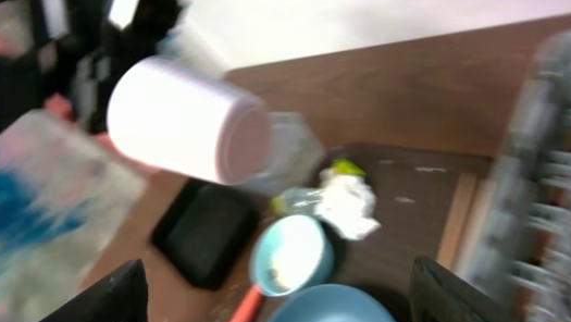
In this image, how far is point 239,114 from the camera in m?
0.20

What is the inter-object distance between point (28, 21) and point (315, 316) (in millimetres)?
436

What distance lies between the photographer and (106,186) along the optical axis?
1035 millimetres

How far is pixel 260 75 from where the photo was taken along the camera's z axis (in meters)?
1.02

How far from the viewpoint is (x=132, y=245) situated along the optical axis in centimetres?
91.9

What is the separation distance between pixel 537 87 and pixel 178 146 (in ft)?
1.17

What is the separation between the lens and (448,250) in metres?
0.41

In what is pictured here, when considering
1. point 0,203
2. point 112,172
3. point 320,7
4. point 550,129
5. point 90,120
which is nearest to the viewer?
point 90,120

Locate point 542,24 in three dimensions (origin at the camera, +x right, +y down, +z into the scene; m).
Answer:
(0.374, -0.199, 0.511)

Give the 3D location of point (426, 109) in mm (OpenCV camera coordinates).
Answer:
(223, -82, 558)

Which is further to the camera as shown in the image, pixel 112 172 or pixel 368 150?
pixel 112 172

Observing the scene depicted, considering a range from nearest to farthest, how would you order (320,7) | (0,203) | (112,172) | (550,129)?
(550,129) → (320,7) → (0,203) → (112,172)

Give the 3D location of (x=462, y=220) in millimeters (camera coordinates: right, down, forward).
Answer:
(209, 70, 418)

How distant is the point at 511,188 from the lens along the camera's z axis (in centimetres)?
33.7

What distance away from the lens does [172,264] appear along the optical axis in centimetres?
72.3

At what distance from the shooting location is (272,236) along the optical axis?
0.55 meters

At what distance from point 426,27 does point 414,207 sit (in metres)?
0.36

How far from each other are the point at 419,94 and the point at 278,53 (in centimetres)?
48.5

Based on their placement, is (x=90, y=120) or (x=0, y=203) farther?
(x=0, y=203)

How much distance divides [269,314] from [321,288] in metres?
0.13

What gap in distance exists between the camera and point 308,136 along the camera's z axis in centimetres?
61.1

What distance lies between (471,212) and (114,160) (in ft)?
3.17

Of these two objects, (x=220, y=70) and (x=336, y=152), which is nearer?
(x=336, y=152)
